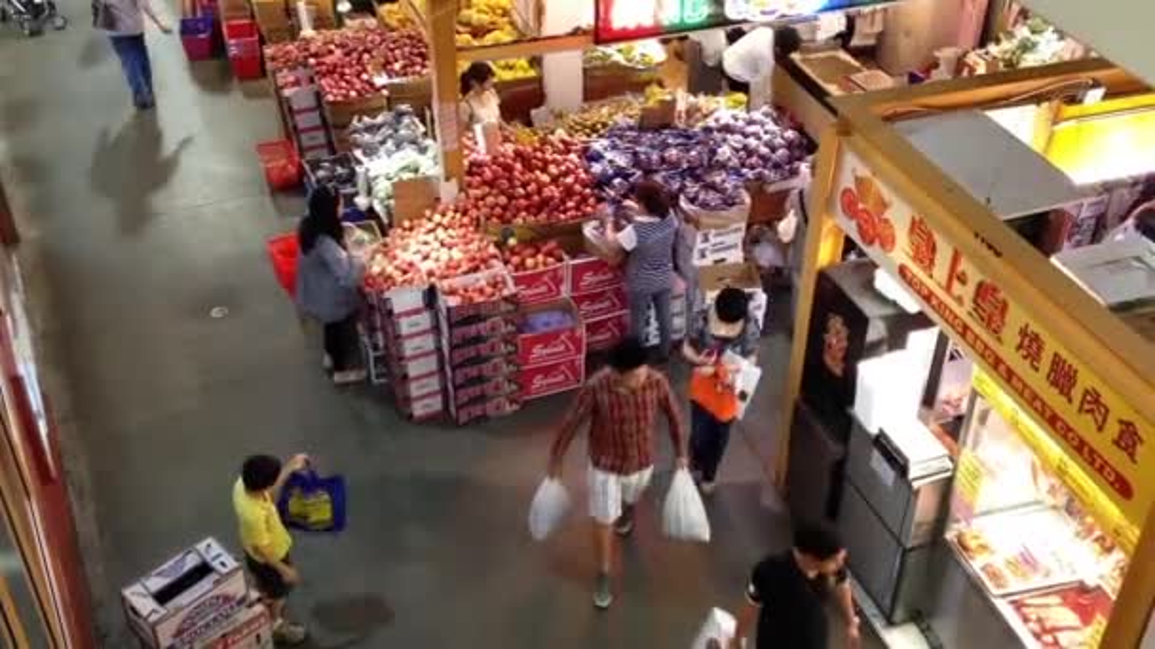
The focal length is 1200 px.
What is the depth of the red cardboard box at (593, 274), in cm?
834.4
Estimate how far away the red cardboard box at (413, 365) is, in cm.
800.0
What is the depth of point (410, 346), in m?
7.906
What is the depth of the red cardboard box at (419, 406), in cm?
819.5
